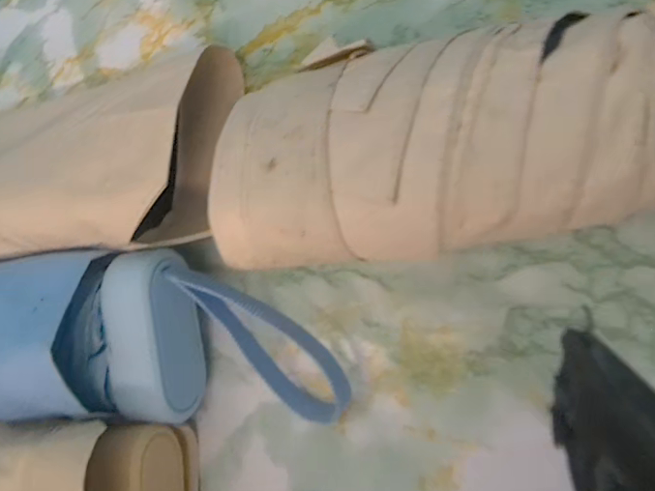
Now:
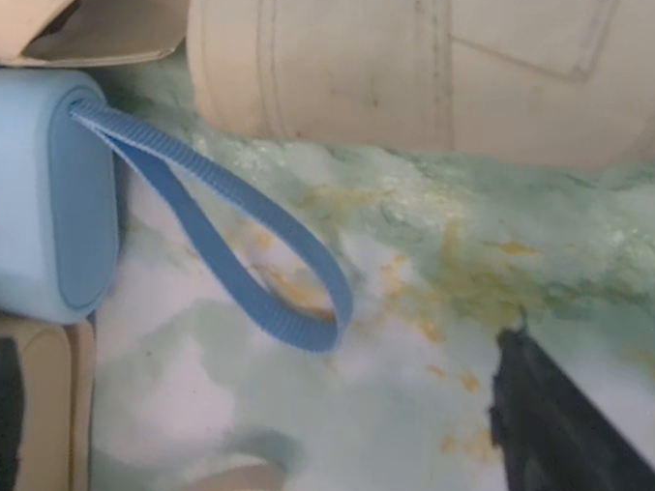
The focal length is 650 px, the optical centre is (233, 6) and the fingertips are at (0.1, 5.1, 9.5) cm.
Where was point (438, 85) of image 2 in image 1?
[330, 219]
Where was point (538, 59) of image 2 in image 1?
[372, 196]
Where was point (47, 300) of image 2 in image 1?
[158, 404]
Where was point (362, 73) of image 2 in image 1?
[293, 218]
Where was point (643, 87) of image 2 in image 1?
[425, 204]
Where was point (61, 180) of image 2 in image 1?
[160, 319]
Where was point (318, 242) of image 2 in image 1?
[324, 346]
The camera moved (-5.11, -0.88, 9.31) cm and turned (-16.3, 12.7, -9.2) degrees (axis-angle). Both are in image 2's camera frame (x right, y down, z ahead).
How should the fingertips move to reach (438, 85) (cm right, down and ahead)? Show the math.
Match in image 1: (330, 219)
Lens distortion: small
With the camera's turn undone = (330, 219) rotated by (16.3, -12.7, 9.2) degrees = (165, 27)
Parallax in x = 165 - 438 = -273 px
Pixels from centre = 165 - 233 = -68 px
Depth = (focal length * move right - pixels from centre * move ahead) / parallax = (650 * (-5.11) - (-68) * 9.31) / (-273) = (-3321.5 - (-633.08)) / (-273) = -2688.42 / (-273) = 9.8 cm
Right of the camera = (x - centre x) * depth / focal length = (438 - 233) * 9.8 / 650 = 3.1 cm
Down from the camera = (y - centre y) * depth / focal length = (85 - 6) * 9.8 / 650 = 1.2 cm
Offset = (right, down, depth) - fingertips = (3.1, 1.2, 9.8) - (0.1, 5.1, 9.5) = (3.0, -3.9, 0.3) cm
Would the fingertips close on that exact spot? no
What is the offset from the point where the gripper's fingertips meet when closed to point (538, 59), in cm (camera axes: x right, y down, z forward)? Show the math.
Match in image 1: (372, 196)
Lens distortion: small
With the camera's turn undone = (372, 196) rotated by (16.3, -12.7, 9.2) degrees = (207, 11)
Parallax in x = 207 - 538 = -331 px
Pixels from centre = 207 - 233 = -26 px
Depth = (focal length * move right - pixels from centre * move ahead) / parallax = (650 * (-5.11) - (-26) * 9.31) / (-331) = (-3321.5 - (-242.06)) / (-331) = -3079.44 / (-331) = 9.3 cm
Right of the camera = (x - centre x) * depth / focal length = (538 - 233) * 9.3 / 650 = 4.4 cm
Down from the camera = (y - centre y) * depth / focal length = (59 - 6) * 9.3 / 650 = 0.8 cm
Offset = (right, down, depth) - fingertips = (4.4, 0.8, 9.3) - (0.1, 5.1, 9.5) = (4.3, -4.3, -0.2) cm
Would the fingertips close on that exact spot? no
